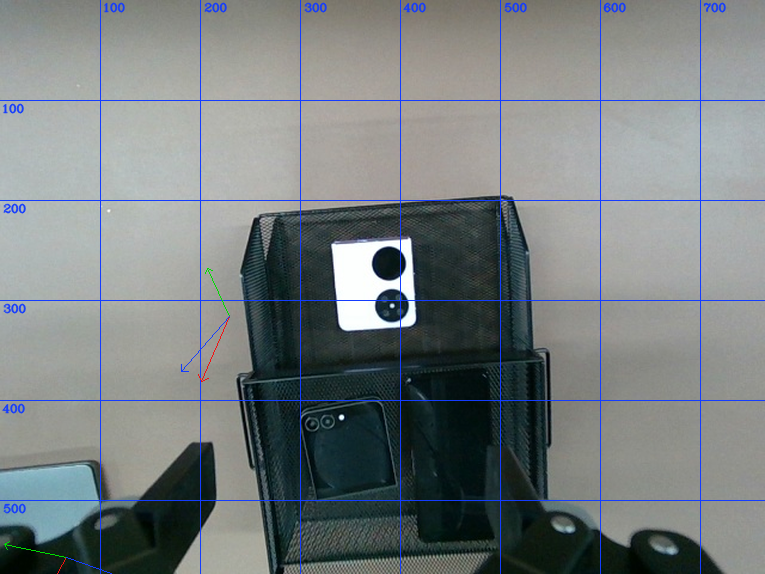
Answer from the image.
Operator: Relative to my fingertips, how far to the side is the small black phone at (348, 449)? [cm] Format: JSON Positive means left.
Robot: {"left_cm": 1.9}
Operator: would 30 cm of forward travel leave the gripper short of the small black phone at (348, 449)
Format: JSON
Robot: {"estimate": false}
